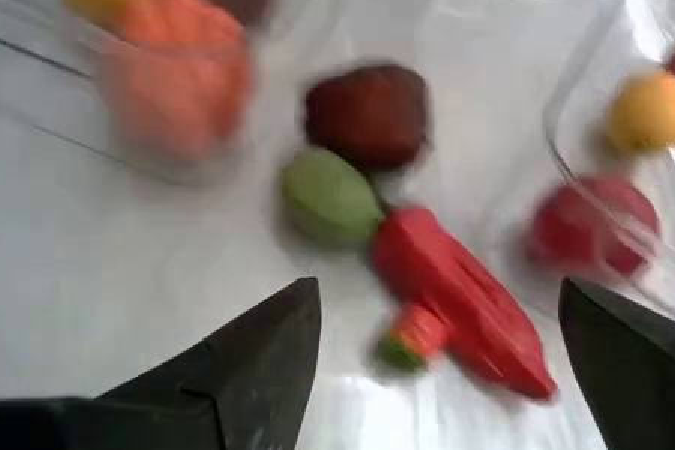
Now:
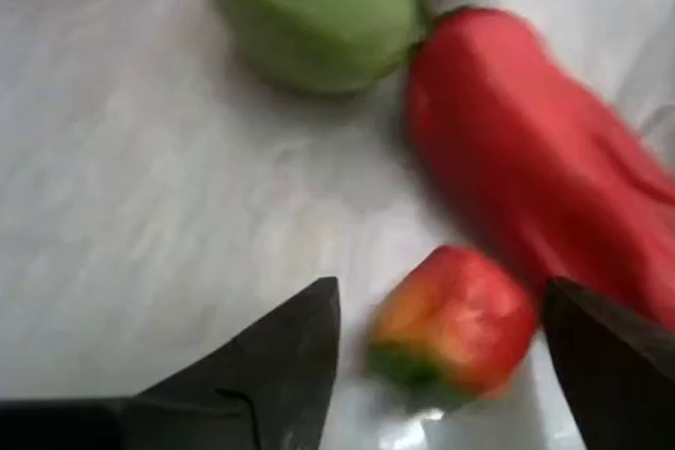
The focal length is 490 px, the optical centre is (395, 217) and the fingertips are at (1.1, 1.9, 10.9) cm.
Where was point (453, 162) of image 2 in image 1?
[397, 276]
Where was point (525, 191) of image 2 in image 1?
[428, 287]
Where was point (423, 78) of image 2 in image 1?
[383, 240]
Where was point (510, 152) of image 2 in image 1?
[420, 271]
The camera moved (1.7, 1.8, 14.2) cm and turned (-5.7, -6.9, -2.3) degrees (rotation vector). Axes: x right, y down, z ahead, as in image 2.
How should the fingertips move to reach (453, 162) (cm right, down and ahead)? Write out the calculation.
In image 1: (397, 276)
Lens distortion: small
With the camera's turn undone = (397, 276) rotated by (5.7, 6.9, 2.3) degrees = (455, 228)
Shift in y = 228 - 162 = 66 px
Pixels from centre = 228 - 217 = 11 px
Depth = (focal length · move down - pixels from centre · move ahead) / shift = (490 · 1.8 - 11 · 14.2) / 66 = (882 - 156.2) / 66 = 725.8 / 66 = 11.0 cm
Right of the camera = (x - centre x) · depth / focal length = (453 - 395) · 11.0 / 490 = 1.3 cm
Down from the camera = (y - centre y) · depth / focal length = (162 - 217) · 11.0 / 490 = -1.2 cm
From the fingertips = (right, down, depth) - fingertips = (1.3, -1.2, 11.0) - (1.1, 1.9, 10.9) = (0.2, -3.1, 0.1) cm
Between the fingers? no
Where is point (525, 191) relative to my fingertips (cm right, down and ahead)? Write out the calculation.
In image 1: (428, 287)
Lens distortion: small
With the camera's turn undone = (428, 287) rotated by (5.7, 6.9, 2.3) degrees = (486, 241)
Shift in y = 241 - 191 = 50 px
Pixels from centre = 241 - 217 = 24 px
Depth = (focal length · move down - pixels from centre · move ahead) / shift = (490 · 1.8 - 24 · 14.2) / 50 = (882 - 340.8) / 50 = 541.2 / 50 = 10.8 cm
Right of the camera = (x - centre x) · depth / focal length = (525 - 395) · 10.8 / 490 = 2.9 cm
Down from the camera = (y - centre y) · depth / focal length = (191 - 217) · 10.8 / 490 = -0.6 cm
From the fingertips = (right, down, depth) - fingertips = (2.9, -0.6, 10.8) - (1.1, 1.9, 10.9) = (1.8, -2.5, -0.1) cm
Between the fingers? no
